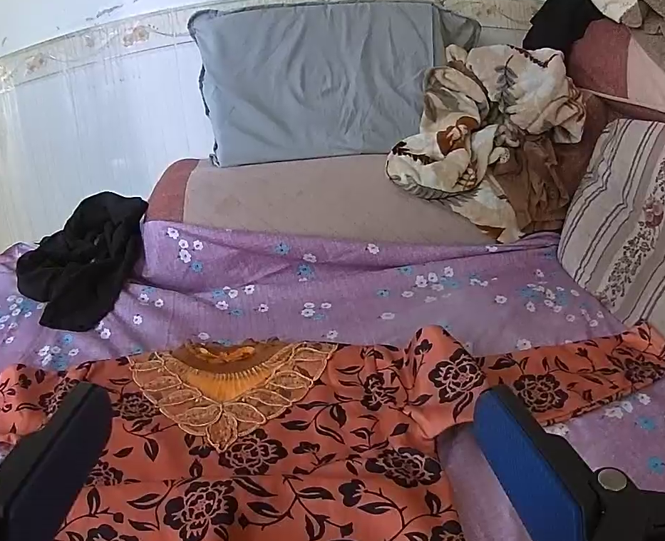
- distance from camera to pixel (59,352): 23.6 inches
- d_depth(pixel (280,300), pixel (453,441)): 12.4 inches
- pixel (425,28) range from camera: 34.9 inches
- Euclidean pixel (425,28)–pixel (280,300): 27.2 inches
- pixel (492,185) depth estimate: 33.3 inches
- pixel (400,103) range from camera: 36.1 inches
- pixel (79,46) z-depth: 34.3 inches
